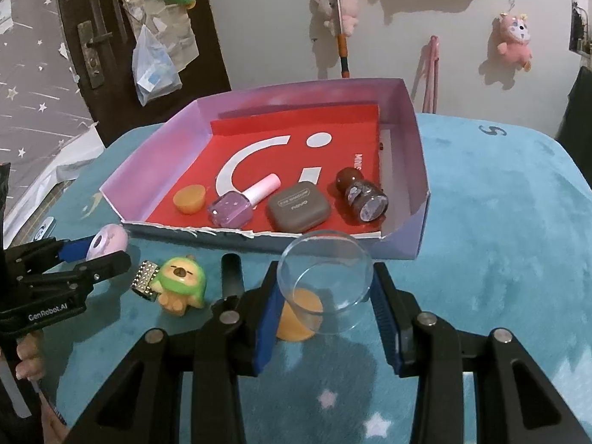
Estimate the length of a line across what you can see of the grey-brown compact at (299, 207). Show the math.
Actual size ≈ 5.1 cm
Edge pixels: (270, 221), (324, 196)
Apparent size = √((324 − 270)² + (221 − 196)²) = 60 px
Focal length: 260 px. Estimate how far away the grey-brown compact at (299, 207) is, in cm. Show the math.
Depth = focal length × actual size ÷ apparent size = 260 × 5.1 ÷ 60 = 22.1 cm
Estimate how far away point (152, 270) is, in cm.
18.5
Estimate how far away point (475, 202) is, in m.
0.221
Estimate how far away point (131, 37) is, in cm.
63.2
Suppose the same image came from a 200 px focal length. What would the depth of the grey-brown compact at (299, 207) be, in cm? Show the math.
Depth = focal length × actual size ÷ apparent size = 200 × 5.1 ÷ 60 = 17.0 cm
